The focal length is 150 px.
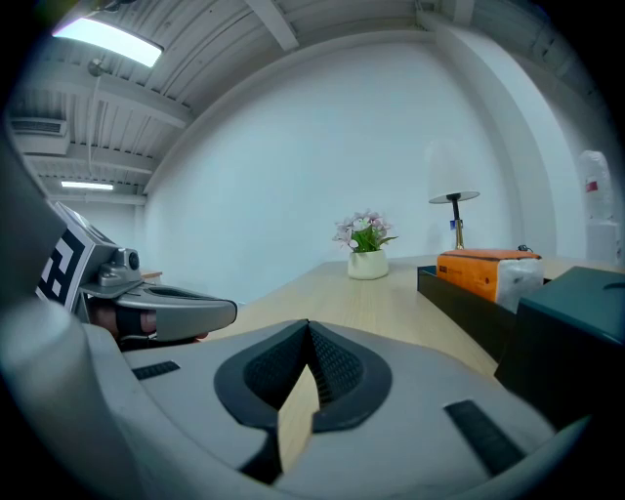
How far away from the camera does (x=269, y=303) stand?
307mm

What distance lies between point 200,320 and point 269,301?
0.716 ft

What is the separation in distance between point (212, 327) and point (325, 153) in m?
0.947

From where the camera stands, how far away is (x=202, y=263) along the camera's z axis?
3.912 feet

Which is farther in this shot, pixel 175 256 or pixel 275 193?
pixel 175 256

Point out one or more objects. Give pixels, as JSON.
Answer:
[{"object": "orange tissue box", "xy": [478, 266]}]

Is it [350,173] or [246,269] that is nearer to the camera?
[350,173]

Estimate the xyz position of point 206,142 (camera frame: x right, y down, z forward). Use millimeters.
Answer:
(-1095, -1100, 1133)

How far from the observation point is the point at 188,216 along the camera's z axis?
123.4cm

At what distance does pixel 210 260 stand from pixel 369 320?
1.362 m

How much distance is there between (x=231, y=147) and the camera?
1.003 meters

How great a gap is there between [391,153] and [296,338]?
0.931 meters

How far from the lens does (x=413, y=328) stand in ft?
0.496

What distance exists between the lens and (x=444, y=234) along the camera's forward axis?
605 millimetres

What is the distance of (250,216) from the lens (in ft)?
3.198

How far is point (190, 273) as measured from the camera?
1.290m

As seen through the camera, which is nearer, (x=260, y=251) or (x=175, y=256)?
(x=260, y=251)

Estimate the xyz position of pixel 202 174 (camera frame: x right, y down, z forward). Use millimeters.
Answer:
(-1053, -711, 1136)
